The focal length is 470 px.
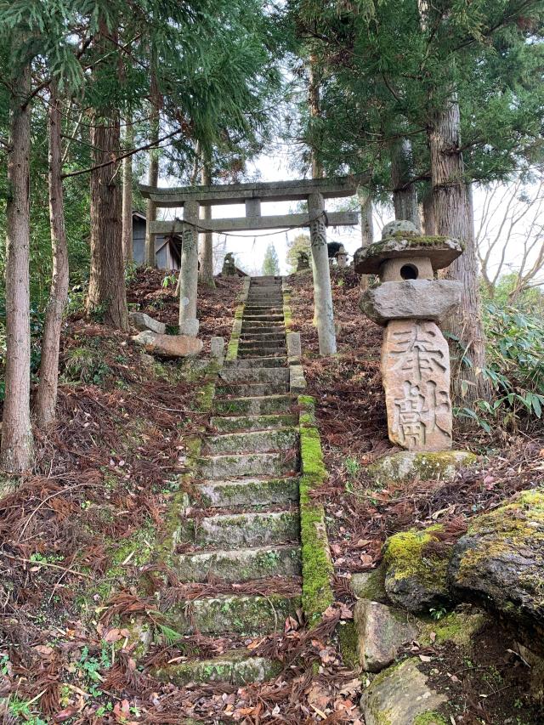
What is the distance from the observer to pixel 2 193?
390cm

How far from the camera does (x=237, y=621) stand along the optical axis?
3.39 meters

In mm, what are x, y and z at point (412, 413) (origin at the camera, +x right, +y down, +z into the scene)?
(1503, 545, 4996)

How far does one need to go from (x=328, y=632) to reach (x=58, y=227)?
4330 millimetres

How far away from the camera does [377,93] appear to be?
19.3ft

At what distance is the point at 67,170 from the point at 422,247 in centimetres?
746

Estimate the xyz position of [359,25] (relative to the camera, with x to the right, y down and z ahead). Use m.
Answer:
(1.05, -4.06, 5.64)

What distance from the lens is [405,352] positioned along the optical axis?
5.07 m

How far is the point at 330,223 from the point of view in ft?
30.2

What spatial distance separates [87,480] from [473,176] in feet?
18.5

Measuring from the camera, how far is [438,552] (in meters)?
3.01

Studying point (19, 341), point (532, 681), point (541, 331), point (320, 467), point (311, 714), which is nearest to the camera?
point (532, 681)

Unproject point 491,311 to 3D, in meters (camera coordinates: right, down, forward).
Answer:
(3.16, -0.73, 6.73)

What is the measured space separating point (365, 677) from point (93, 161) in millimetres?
7239

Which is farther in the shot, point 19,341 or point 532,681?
point 19,341

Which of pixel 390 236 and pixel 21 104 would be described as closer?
pixel 21 104

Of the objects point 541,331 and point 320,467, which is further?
point 541,331

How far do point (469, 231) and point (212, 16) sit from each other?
3742mm

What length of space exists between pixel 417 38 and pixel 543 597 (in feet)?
18.2

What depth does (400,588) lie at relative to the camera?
9.66 ft

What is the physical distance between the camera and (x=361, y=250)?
5277 mm

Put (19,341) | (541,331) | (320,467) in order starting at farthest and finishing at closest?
(541,331)
(320,467)
(19,341)

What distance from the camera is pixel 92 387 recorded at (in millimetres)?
5418
